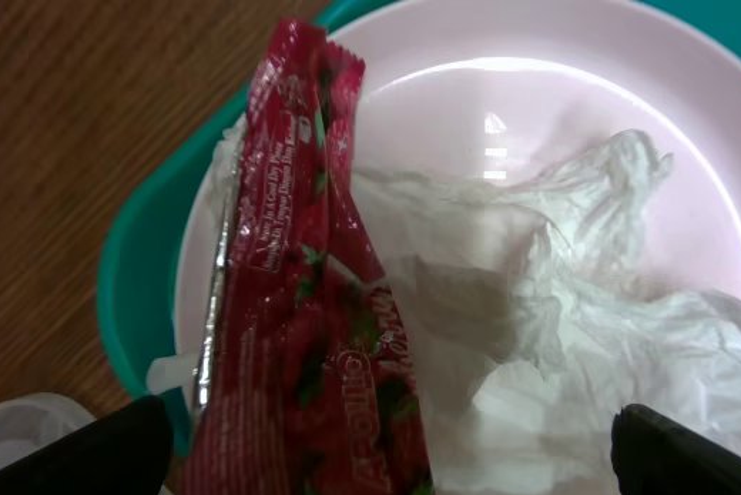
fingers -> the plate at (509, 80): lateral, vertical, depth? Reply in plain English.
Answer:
Should be 36 mm to the right, 59 mm up and 79 mm forward.
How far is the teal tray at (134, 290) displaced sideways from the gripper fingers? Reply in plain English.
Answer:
85 mm to the left, roughly.
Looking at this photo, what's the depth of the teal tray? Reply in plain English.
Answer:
I'd say 151 mm.
